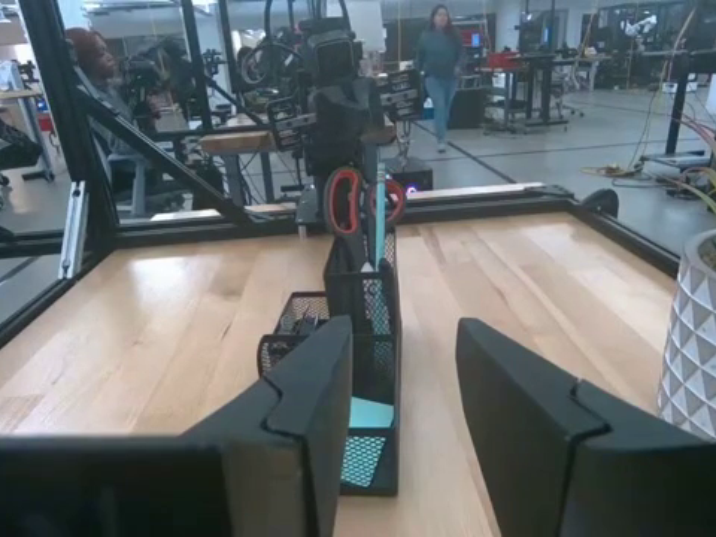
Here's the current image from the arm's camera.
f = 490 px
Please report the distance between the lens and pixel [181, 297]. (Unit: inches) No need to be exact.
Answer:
approx. 22 inches
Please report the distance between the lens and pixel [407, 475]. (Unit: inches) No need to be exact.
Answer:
approx. 12 inches
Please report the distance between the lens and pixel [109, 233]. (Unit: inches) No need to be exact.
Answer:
approx. 29 inches
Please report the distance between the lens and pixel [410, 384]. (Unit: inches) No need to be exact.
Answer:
approx. 15 inches
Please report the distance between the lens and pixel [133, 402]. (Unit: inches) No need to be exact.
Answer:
approx. 15 inches
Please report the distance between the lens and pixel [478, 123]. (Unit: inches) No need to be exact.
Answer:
approx. 190 inches
